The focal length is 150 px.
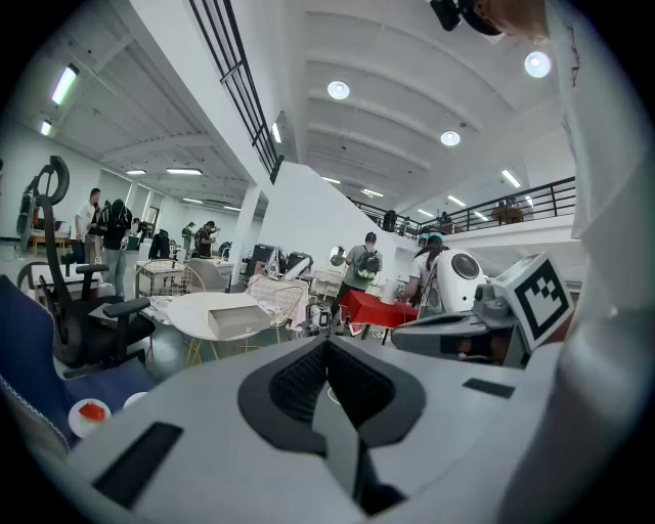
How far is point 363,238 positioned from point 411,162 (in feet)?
13.673

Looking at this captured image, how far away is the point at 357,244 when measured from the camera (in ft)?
13.978

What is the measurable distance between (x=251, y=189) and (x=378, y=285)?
397.5cm

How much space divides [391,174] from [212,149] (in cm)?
657.5

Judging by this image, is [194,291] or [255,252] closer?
[194,291]

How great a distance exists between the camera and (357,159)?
5738 mm

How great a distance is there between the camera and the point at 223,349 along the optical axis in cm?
119.9

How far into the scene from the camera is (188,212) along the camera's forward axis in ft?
16.478

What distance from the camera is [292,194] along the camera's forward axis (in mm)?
4101

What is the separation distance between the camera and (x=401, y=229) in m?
5.970

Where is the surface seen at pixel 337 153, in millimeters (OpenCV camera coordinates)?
(421, -4562, 5678)

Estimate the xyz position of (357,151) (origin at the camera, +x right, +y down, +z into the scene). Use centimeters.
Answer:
(123.2, -443.9, 540.7)

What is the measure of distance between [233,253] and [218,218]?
11.297ft

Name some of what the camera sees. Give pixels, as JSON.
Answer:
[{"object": "box", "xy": [237, 320]}]

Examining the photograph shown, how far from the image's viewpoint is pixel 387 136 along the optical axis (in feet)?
14.497

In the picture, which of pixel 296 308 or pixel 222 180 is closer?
pixel 296 308

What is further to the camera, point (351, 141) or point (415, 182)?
point (415, 182)

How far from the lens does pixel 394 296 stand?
1.435 meters
